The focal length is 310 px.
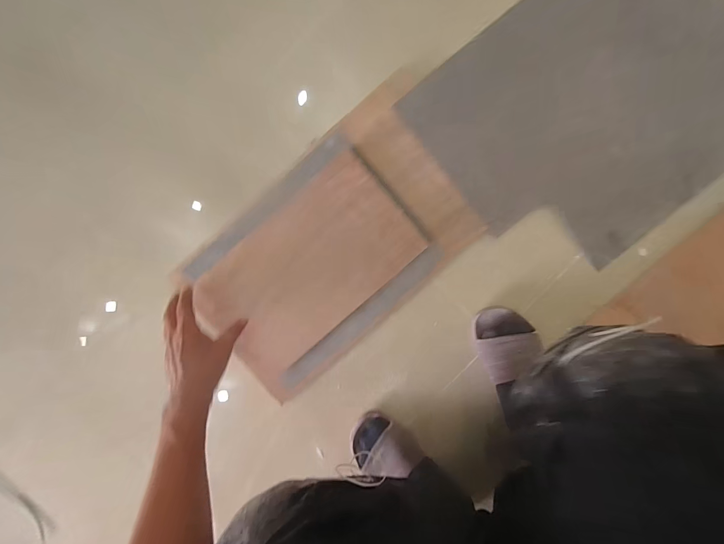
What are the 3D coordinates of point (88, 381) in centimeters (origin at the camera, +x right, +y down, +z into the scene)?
(-95.6, 38.1, 108.1)

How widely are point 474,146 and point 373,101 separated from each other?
0.18 metres

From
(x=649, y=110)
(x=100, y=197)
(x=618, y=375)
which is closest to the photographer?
(x=618, y=375)

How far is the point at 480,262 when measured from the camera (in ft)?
1.73

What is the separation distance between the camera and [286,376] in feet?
1.74

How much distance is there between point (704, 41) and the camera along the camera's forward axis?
19.53 inches

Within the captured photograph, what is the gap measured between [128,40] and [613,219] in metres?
0.97

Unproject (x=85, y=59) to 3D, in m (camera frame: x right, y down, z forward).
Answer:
(-0.475, -0.364, 0.531)

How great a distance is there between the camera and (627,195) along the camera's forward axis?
0.52 meters

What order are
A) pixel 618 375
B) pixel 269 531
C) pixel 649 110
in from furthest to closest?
pixel 649 110 > pixel 269 531 > pixel 618 375

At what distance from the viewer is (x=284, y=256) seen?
49.7 cm

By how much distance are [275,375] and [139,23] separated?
0.77m

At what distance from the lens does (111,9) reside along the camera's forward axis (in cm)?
58.9

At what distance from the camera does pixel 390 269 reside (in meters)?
0.51

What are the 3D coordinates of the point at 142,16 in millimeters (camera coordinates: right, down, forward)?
(-456, -530, 643)

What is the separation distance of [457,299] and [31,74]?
0.74 m

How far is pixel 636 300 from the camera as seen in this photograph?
1.742 feet

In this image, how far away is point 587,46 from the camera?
46.5 centimetres

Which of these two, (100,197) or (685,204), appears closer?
(685,204)

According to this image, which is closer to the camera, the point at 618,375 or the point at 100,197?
the point at 618,375

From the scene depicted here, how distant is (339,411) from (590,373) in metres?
0.45

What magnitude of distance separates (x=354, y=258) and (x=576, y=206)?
381 mm
